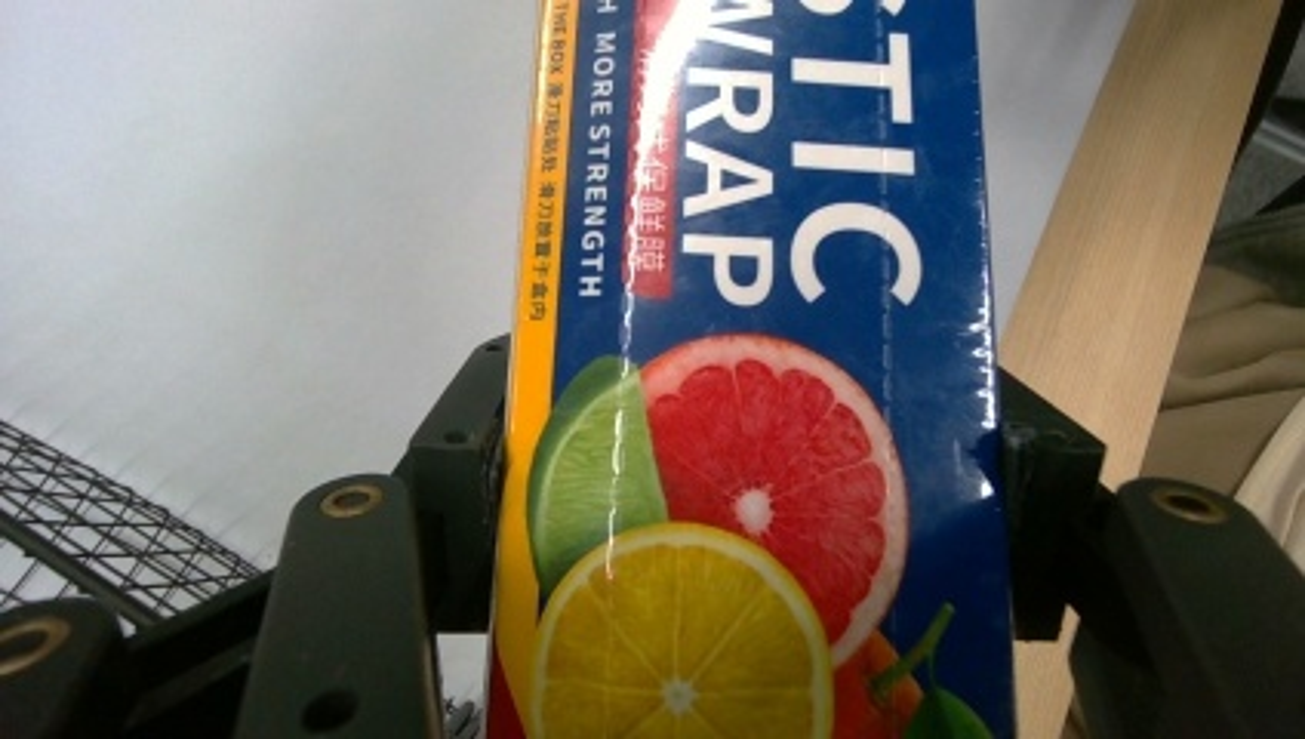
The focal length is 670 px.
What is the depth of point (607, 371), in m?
0.078
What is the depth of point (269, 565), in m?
0.207
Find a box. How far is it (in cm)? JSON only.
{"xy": [749, 592], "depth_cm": 7.3}
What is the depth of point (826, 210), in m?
0.082
